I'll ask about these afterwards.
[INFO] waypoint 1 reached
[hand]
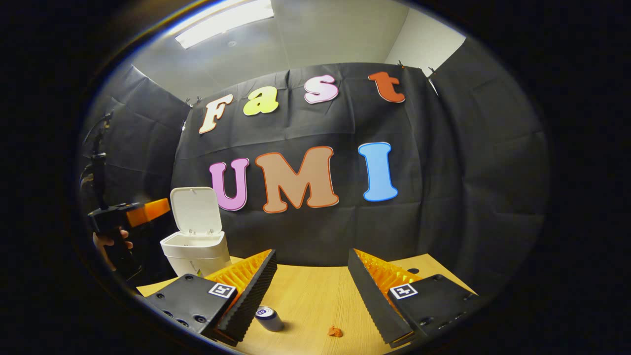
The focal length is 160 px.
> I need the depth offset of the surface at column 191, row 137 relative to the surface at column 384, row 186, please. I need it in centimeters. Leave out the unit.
17.6
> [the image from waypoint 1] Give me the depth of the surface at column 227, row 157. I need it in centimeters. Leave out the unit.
70.5
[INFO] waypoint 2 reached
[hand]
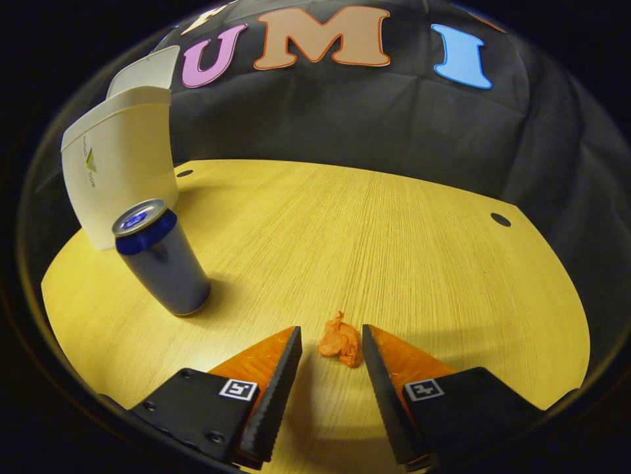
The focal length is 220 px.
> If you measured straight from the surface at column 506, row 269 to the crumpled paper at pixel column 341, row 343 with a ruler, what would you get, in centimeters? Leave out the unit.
25.2
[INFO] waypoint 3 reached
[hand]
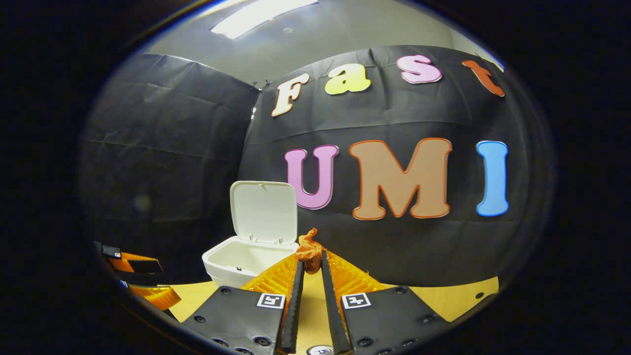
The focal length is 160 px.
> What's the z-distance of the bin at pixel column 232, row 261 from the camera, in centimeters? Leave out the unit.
30.9
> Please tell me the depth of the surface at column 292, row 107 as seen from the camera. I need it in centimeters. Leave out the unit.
69.6
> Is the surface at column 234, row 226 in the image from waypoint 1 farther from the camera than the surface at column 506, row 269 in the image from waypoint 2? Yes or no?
Yes.
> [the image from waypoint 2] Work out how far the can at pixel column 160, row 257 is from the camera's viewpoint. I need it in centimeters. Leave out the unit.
12.0
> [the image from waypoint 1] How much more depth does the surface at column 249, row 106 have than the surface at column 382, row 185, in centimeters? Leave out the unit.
12.0
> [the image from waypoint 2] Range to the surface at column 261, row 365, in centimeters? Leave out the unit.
8.8
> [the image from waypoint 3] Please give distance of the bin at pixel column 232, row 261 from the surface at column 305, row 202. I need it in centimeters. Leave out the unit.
39.0
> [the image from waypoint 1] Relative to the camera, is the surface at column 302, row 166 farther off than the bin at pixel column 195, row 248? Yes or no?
Yes.
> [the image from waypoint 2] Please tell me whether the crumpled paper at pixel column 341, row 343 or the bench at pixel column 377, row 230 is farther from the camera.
bench
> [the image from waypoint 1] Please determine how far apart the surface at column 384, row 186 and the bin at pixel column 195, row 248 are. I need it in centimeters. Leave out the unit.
64.8
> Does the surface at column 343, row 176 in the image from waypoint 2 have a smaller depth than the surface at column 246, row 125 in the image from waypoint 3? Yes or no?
Yes.
